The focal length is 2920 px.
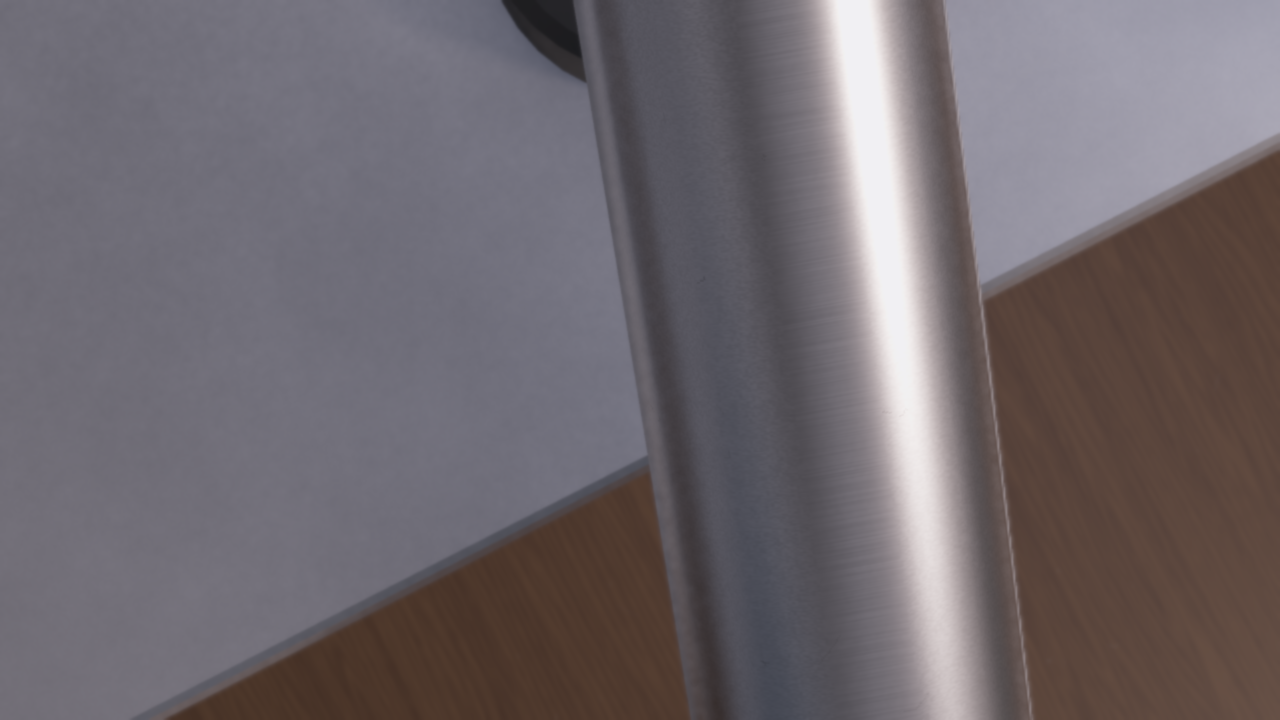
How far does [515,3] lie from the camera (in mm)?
694

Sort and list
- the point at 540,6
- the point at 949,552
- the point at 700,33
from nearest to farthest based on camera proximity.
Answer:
1. the point at 700,33
2. the point at 949,552
3. the point at 540,6

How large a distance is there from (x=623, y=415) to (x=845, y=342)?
12.53 inches

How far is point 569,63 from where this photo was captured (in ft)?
2.318

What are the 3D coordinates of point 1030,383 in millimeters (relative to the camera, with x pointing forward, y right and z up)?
(1638, 219, -13)

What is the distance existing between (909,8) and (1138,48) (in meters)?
0.345

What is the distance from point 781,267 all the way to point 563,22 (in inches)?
12.03

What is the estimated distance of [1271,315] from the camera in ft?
5.386

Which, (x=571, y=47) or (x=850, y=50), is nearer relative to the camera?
(x=850, y=50)

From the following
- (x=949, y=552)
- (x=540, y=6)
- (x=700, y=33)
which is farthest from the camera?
(x=540, y=6)

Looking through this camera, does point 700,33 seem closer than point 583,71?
Yes

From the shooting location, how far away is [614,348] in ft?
2.350

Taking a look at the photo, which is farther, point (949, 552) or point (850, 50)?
point (949, 552)

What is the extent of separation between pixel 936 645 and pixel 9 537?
35.5 cm

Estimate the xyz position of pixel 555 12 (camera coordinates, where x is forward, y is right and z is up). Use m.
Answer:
(0.690, -0.020, 0.082)

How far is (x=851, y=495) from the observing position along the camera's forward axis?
1.330 feet

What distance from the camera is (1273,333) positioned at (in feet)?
5.382

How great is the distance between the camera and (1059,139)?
0.722 meters

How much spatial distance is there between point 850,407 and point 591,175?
327mm

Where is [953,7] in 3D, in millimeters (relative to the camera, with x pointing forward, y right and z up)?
(726, 78, 88)

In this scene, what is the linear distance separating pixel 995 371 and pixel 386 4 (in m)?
0.954

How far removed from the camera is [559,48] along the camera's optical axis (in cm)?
69.5

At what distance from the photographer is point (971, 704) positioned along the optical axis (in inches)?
16.60
